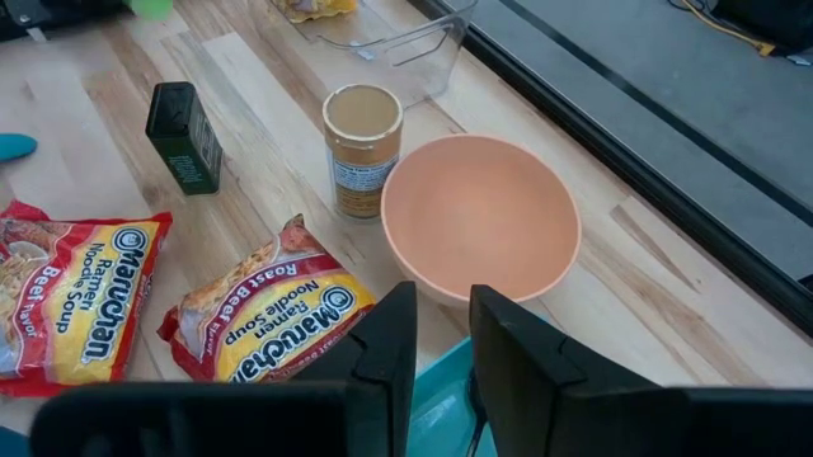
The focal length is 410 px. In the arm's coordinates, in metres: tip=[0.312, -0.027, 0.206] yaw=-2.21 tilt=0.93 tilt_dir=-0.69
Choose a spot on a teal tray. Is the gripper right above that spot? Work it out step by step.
Teal tray: pixel (441, 423)
Where the gripper would land: (401, 422)
Error right in the image: about 0.028 m
Error up in the image: about -0.002 m
Image right, in the arm's axes = (cos(yaw), sin(yaw)) = (cos(-2.21), sin(-2.21)) = (-0.597, -0.803)
Image up, in the arm's axes = (-sin(yaw), cos(yaw)) = (0.803, -0.597)
Move = error right * image right + error up * image up = 0.028 * (-0.597, -0.803) + (-0.002) * (0.803, -0.597) = (-0.018, -0.021) m
Goal = tip + move = (0.312, -0.027) + (-0.018, -0.021) = (0.294, -0.048) m
Distance to move = sqrt((-0.018)^2 + (-0.021)^2) = 0.028 m
Lined up (within 0.02 m)? 0.028 >= 0.02, so no
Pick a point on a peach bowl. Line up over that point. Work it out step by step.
Peach bowl: pixel (480, 215)
Where the gripper would land: (401, 422)
Error right in the image: about 0.068 m
Error up in the image: about 0.168 m
Image right, in the arm's axes = (cos(yaw), sin(yaw)) = (cos(-2.21), sin(-2.21)) = (-0.597, -0.803)
Image up, in the arm's axes = (-sin(yaw), cos(yaw)) = (0.803, -0.597)
Move = error right * image right + error up * image up = 0.068 * (-0.597, -0.803) + 0.168 * (0.803, -0.597) = (0.094, -0.155) m
Goal = tip + move = (0.312, -0.027) + (0.094, -0.155) = (0.406, -0.182) m
Distance to move = sqrt(0.094^2 + (-0.155)^2) = 0.181 m
Lined up to begin with (within 0.02 m)? 0.181 >= 0.02, so no
